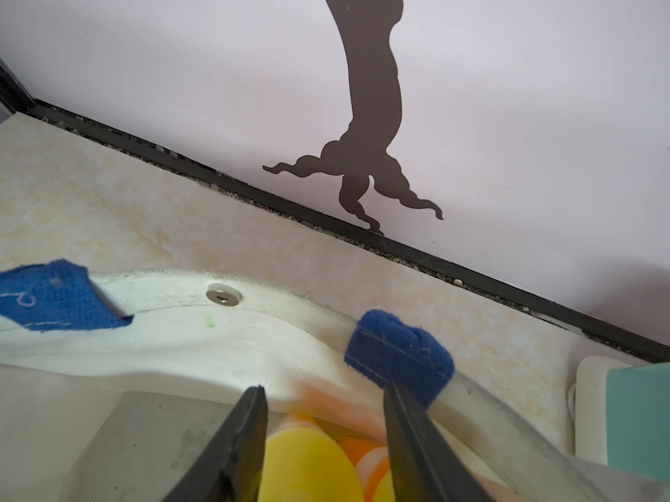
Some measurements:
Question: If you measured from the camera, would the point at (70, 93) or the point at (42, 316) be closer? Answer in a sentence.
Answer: It's the point at (42, 316).

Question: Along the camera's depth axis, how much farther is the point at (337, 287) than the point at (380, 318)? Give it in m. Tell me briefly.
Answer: By about 0.254 meters.

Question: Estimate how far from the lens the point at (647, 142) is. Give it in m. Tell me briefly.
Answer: About 0.240 meters.

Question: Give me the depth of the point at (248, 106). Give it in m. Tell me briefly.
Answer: 0.338 meters, roughly.

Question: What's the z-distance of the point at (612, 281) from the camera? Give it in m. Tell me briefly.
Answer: Around 0.372 meters.

